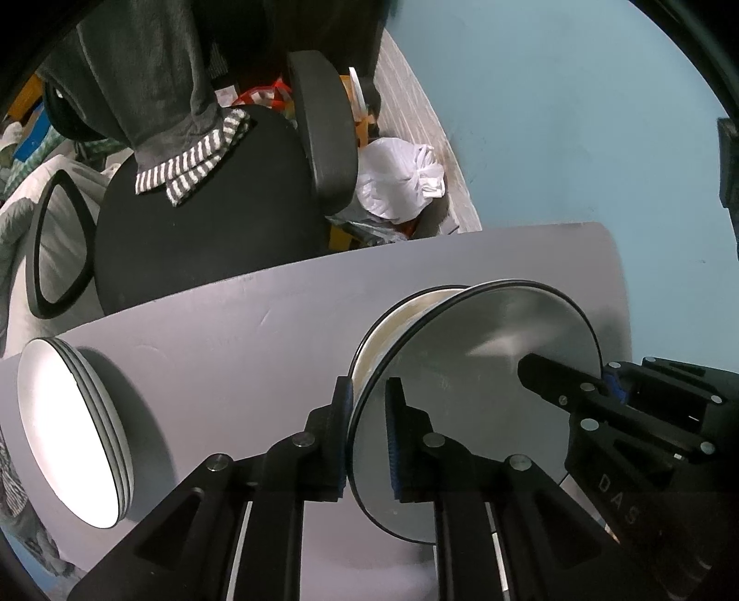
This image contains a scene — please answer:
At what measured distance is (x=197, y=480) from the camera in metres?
0.058

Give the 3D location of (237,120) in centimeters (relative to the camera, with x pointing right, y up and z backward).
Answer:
(-22.2, 32.7, -36.9)

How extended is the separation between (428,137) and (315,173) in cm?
47.5

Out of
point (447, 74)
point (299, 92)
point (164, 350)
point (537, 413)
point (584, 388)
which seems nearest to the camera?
point (584, 388)

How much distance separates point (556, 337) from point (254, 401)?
7.32 inches

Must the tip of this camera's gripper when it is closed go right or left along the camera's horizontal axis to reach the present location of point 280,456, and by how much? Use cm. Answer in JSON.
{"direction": "left", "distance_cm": 2.5}

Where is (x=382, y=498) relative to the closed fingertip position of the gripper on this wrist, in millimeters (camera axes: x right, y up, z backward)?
(7, -43, 31)

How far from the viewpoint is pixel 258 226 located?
40.6 cm

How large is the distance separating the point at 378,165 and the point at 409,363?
538 millimetres

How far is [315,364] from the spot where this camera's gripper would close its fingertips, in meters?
0.065

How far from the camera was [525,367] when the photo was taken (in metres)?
0.125

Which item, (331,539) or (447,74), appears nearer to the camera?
(331,539)

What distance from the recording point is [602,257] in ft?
0.714

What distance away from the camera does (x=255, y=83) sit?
63.6 cm

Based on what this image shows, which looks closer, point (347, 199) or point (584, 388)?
point (584, 388)

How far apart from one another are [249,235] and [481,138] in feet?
1.406

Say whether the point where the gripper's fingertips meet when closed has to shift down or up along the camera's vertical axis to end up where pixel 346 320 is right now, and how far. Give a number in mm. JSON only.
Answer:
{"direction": "up", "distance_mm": 29}

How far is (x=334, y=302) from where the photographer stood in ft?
0.622

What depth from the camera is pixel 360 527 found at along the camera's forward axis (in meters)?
0.180

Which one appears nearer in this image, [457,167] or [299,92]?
[299,92]

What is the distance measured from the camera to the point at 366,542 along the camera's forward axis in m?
0.180

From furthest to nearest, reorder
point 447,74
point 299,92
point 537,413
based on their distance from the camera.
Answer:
point 447,74, point 299,92, point 537,413

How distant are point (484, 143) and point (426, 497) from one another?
1.710 feet

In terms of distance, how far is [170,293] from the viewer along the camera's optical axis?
1.268ft

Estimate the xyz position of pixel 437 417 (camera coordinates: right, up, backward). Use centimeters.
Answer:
(3.7, -5.5, -13.7)

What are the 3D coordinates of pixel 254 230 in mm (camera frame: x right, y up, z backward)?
(-174, 125, -405)

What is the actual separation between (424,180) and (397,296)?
43.3 cm
